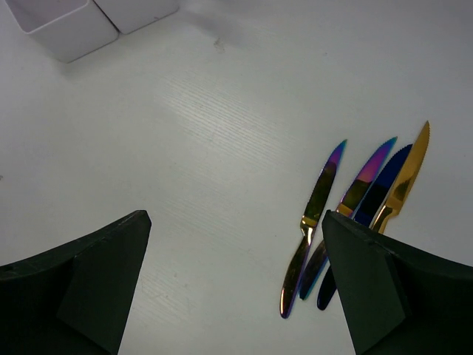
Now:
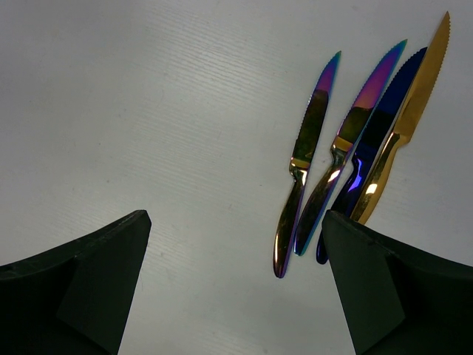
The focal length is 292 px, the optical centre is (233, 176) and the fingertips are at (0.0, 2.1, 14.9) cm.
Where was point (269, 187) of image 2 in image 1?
[282, 238]
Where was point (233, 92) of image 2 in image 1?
[262, 160]
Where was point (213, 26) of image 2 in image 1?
[252, 110]
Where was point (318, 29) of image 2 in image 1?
[330, 121]
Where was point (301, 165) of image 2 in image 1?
[310, 223]
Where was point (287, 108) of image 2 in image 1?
[302, 177]
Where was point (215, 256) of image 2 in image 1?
[231, 292]
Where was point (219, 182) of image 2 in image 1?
[242, 229]
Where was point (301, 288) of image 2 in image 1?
[303, 329]
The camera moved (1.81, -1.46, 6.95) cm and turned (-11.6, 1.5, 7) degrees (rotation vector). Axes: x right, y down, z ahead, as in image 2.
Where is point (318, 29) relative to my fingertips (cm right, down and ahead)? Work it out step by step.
In image 1: (330, 121)
Lens distortion: small, but the parallax is too slight for a reliable depth
Depth ≈ 26.5 cm
Right of the camera ≈ 7.7 cm
Down from the camera ≈ -13.5 cm
From the fingertips = (right, down, depth) - fingertips = (7.7, -13.5, 26.5) - (0.0, 2.1, 14.9) = (7.7, -15.6, 11.6) cm
Between the fingers? no
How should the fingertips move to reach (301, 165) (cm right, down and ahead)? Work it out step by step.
In image 1: (310, 223)
Lens distortion: small, but the parallax is too slight for a reliable depth
Depth ≈ 27.2 cm
Right of the camera = (x - centre x) · depth / focal length = (301 - 233) · 27.2 / 292 = 6.3 cm
Down from the camera = (y - centre y) · depth / focal length = (165 - 176) · 27.2 / 292 = -1.0 cm
From the fingertips = (right, down, depth) - fingertips = (6.3, -1.0, 27.2) - (0.0, 2.1, 14.9) = (6.3, -3.1, 12.3) cm
Between the fingers? no
